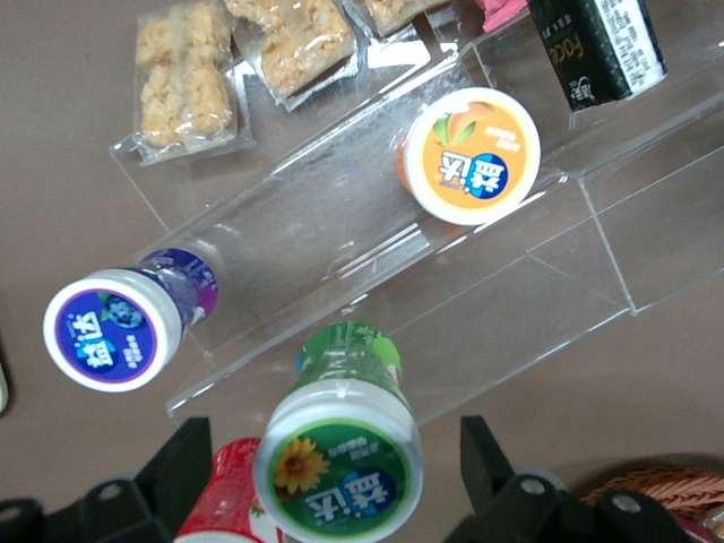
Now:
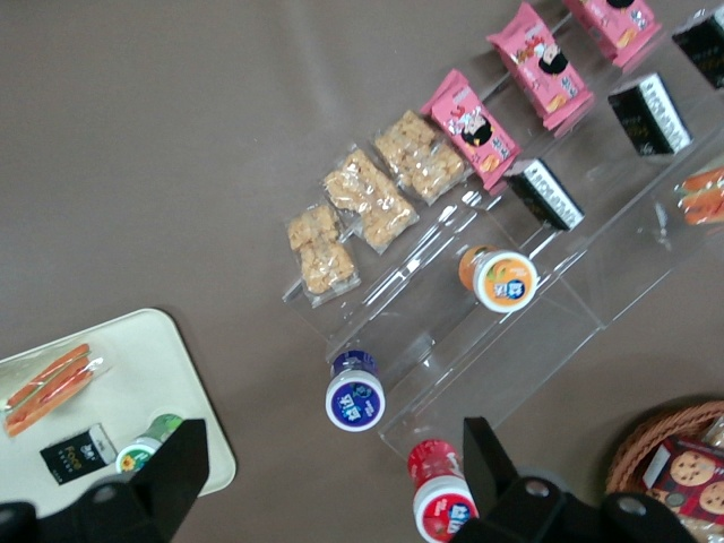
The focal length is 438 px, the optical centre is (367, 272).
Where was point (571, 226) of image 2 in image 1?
[633, 91]
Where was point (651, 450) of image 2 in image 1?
hidden
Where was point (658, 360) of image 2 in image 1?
[671, 394]
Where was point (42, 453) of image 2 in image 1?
out of view
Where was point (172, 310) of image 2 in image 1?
out of view
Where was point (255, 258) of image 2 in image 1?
[86, 75]
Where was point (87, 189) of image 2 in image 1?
out of view
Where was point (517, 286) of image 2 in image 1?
[492, 171]
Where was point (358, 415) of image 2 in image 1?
[107, 360]
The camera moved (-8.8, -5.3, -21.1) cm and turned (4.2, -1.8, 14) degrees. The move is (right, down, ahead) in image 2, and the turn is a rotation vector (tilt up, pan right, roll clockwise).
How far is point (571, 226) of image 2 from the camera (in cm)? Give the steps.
Same point in image 1: (633, 91)
Lens distortion: small
Without the rotation = (633, 91) rotated by (-4.2, 1.8, -14) degrees = (596, 65)
Disparity in y = 65 − 226 = -161 px
Pixels from centre = 65 − 272 = -207 px
Depth = (focal length × move down − pixels from centre × move ahead) / disparity = (438 × (-5.3) − (-207) × (-21.1)) / (-161) = (-2321.4 − 4367.7) / (-161) = -6689.1 / (-161) = 41.5 cm
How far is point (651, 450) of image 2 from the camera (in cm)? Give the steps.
Same point in image 1: hidden, so can't triangulate
Depth ≈ 54.1 cm
